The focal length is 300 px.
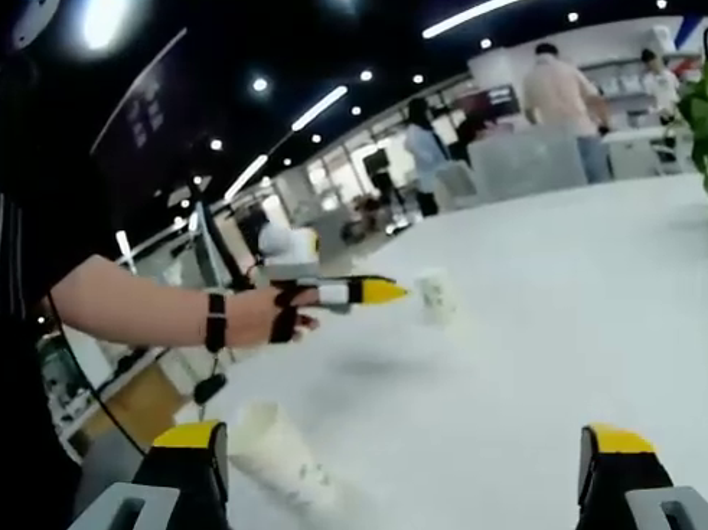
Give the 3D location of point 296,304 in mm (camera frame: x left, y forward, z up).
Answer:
(71, 367, -47)

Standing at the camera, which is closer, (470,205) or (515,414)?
(515,414)

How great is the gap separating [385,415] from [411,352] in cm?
12.1

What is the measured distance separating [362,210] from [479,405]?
201.40 inches

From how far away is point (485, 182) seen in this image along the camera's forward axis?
109.0cm

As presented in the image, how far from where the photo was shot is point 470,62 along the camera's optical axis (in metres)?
4.162

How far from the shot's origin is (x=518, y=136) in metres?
0.938

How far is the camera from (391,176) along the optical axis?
5.009 meters

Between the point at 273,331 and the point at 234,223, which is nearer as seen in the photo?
the point at 273,331

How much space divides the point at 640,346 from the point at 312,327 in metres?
0.403

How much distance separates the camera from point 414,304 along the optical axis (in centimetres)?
56.1

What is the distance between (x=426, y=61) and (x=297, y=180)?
306.1 centimetres

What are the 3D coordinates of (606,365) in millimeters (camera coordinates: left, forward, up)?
(-244, 212, -94)

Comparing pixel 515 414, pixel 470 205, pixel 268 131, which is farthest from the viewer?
pixel 268 131

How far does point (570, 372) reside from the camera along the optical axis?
235 mm

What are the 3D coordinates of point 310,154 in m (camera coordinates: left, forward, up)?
(0.836, 5.372, 2.030)

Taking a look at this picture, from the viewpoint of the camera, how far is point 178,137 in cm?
63.9

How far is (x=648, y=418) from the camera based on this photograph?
0.134 metres

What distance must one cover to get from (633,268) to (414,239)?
30.39 inches

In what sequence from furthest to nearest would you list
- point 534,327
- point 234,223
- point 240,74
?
point 234,223, point 240,74, point 534,327

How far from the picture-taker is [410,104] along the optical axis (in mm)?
2503

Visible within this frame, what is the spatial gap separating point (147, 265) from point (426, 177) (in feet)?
16.453

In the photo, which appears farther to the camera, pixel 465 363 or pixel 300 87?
pixel 300 87
